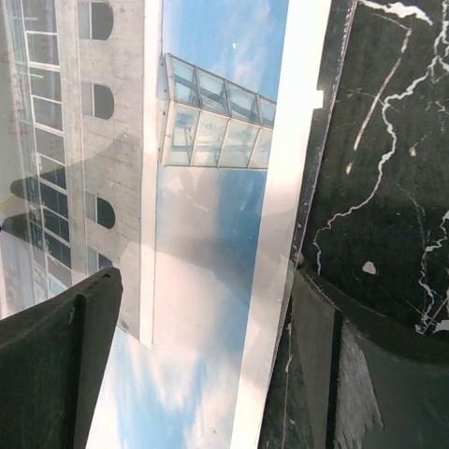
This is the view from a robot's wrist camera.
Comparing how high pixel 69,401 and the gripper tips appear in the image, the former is lower.
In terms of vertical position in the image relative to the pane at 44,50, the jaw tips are further down.
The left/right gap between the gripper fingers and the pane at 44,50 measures 9.5 centimeters left.
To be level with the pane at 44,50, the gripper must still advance 14.8 centimeters.
